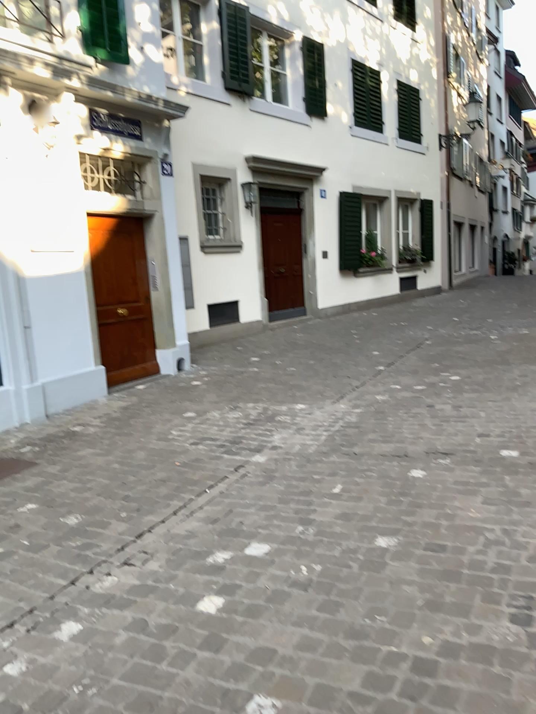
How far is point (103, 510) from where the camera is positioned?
323 centimetres

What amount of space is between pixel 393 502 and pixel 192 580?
43.6 inches

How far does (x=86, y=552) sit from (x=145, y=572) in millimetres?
390

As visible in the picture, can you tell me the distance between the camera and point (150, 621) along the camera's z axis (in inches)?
85.8

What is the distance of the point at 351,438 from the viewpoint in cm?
414

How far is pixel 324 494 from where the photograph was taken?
3.21m

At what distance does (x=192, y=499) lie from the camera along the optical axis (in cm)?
331

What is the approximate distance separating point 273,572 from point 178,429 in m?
2.29

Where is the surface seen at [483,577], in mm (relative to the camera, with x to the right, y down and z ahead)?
(813, 859, 2242)

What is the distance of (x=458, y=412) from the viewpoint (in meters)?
4.48

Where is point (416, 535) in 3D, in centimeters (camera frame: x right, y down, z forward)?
(66, 82, 263)

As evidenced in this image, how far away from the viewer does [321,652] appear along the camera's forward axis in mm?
1924

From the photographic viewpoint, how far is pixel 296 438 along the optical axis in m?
4.25

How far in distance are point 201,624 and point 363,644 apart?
0.58 metres

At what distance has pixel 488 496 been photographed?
2.94 metres

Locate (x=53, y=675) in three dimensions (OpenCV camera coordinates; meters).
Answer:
(-0.70, 1.07, 1.95)

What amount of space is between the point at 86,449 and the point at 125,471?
2.02ft
